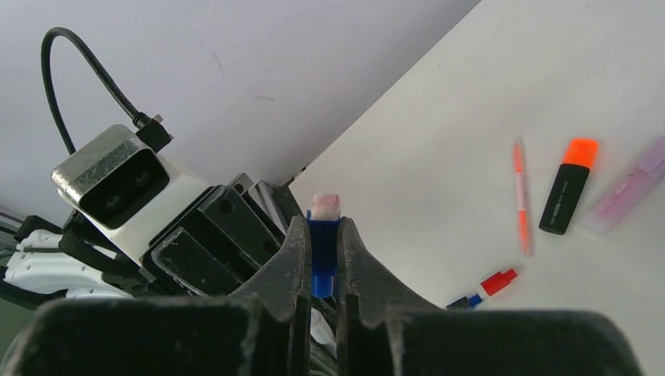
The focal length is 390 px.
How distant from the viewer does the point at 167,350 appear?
1.26 inches

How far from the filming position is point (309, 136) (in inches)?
28.65

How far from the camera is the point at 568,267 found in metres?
0.357

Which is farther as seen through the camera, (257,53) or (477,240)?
(257,53)

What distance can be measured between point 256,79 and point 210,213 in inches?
18.64

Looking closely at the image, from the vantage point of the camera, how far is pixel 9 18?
46.2cm

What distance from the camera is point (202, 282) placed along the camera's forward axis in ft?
0.638

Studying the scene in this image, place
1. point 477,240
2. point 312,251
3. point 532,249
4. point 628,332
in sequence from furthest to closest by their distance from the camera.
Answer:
point 477,240 → point 532,249 → point 628,332 → point 312,251

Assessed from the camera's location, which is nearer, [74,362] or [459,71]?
[74,362]

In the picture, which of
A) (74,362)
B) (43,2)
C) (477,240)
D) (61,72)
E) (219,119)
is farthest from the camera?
(219,119)

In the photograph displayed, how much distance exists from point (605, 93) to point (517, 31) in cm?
17.7

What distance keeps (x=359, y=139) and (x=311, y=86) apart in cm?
13.2

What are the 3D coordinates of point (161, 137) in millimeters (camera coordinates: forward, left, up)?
(203, 91, 27)

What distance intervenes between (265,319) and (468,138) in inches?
20.04

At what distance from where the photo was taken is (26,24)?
1.547 feet

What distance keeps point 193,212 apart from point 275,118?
1.635 feet

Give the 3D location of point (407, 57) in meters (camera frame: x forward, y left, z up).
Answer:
(0.711, -0.140, 0.243)

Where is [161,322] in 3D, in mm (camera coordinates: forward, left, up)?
(34, 15, -12)

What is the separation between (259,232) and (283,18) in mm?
481

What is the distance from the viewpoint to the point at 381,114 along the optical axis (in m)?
0.635

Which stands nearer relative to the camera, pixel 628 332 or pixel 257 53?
pixel 628 332

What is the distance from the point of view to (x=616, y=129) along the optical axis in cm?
39.3

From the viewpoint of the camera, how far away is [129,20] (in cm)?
51.3
